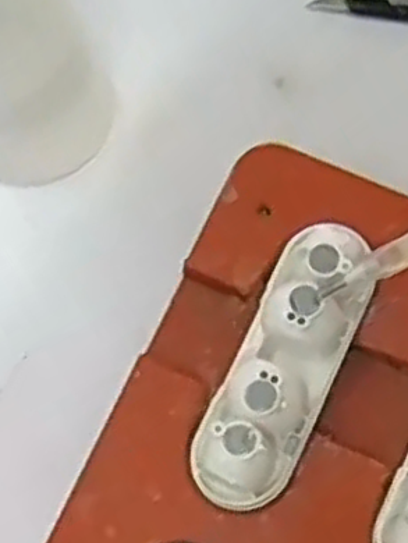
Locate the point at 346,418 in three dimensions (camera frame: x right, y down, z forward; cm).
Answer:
(3.0, 3.1, 19.9)

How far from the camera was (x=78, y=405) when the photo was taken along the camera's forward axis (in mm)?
220

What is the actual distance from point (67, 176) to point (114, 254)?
0.075 feet

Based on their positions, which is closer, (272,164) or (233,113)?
(272,164)

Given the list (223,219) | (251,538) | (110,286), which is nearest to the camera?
(251,538)

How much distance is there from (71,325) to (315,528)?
7.8 centimetres

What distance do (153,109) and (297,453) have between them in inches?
3.89

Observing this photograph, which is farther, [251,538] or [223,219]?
[223,219]

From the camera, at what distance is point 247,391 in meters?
0.18

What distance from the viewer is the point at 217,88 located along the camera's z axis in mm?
245

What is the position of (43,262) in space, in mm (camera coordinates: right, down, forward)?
(-38, -2, 236)

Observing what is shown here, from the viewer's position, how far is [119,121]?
0.800 ft

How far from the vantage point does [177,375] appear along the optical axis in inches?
8.05

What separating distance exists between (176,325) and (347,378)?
1.53 inches

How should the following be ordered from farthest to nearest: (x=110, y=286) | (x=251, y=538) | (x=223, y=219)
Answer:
(x=110, y=286) → (x=223, y=219) → (x=251, y=538)

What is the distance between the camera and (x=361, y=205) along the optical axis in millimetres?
208

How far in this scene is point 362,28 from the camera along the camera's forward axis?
242 millimetres

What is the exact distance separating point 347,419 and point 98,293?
70mm

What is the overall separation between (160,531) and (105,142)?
9.9 centimetres

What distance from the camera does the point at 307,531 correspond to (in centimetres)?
18.8

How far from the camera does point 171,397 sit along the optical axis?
203mm

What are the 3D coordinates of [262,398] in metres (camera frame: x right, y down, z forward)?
(0.011, 0.025, 0.184)
